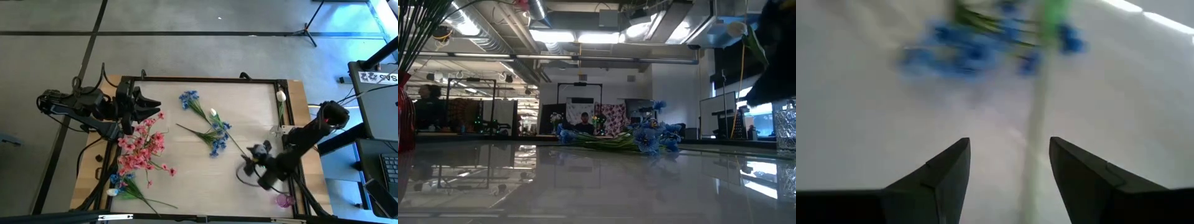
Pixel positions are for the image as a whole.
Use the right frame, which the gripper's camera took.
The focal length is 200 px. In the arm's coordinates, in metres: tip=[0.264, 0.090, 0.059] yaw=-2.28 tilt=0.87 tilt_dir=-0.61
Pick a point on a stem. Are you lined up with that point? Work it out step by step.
Stem: at (1035, 155)
Spot straight below the gripper: (1016, 173)
Gap right in the image ≈ 0.018 m
Gap up in the image ≈ 0.016 m
Image right, in the arm's axes = (cos(yaw), sin(yaw)) = (cos(-2.28), sin(-2.28)) = (-0.651, -0.759)
Image up, in the arm's axes = (-sin(yaw), cos(yaw)) = (0.759, -0.651)
Move = gap right × image right + gap up × image up = 0.018 × (-0.651, -0.759) + 0.016 × (0.759, -0.651) = (0.000, -0.024) m
New position = tip + move = (0.264, 0.090) + (0.000, -0.024) = (0.264, 0.066) m
Distance to move = √(0.000² + (-0.024)²) = 0.024 m
Lined up (within 0.02 m)? 0.024 ≥ 0.02, so no
